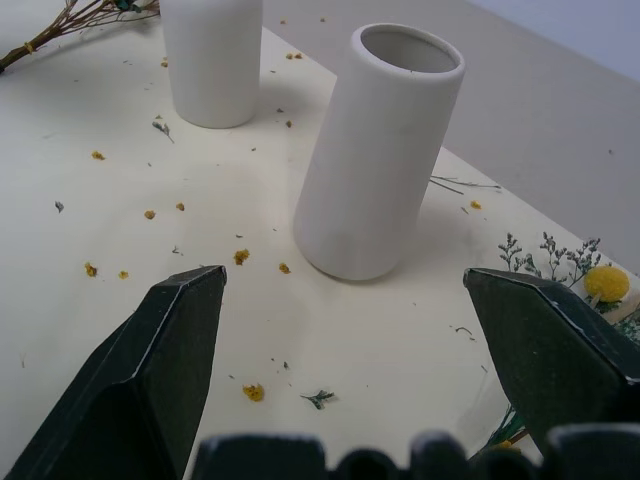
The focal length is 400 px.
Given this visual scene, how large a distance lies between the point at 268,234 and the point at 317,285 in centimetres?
5.1

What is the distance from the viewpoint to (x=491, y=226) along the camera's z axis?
0.320 meters

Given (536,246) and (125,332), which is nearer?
(125,332)

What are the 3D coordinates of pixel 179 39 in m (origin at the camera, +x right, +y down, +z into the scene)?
(-0.100, -0.147, 0.288)

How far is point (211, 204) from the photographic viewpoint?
284 mm

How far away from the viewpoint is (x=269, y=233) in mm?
275

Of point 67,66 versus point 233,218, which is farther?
point 67,66

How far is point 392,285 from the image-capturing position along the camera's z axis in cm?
26.4

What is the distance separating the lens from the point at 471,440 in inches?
8.16

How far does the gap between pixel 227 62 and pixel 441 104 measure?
0.189 meters

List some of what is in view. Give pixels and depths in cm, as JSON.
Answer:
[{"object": "cylinder", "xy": [380, 161], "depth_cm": 19.5}]

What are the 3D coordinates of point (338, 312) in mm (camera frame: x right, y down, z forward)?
(14, 45, 244)

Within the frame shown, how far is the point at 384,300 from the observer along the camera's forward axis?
255mm

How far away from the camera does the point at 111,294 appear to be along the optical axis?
0.225 m

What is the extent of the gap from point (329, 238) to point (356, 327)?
5.6 centimetres

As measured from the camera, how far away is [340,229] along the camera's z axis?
0.758 feet

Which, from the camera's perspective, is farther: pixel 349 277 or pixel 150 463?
pixel 349 277

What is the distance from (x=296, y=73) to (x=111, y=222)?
0.261 meters
